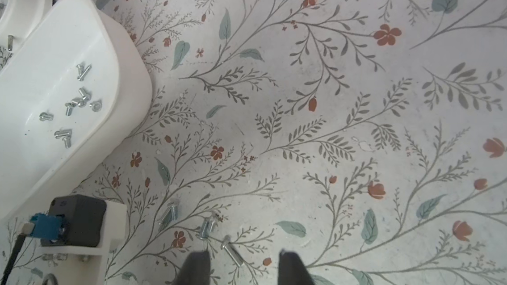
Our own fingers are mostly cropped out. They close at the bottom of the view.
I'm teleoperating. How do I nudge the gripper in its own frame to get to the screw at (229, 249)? 1.3 centimetres left / 14.3 centimetres down / 12.1 centimetres forward.
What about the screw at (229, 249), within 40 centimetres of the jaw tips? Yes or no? Yes.
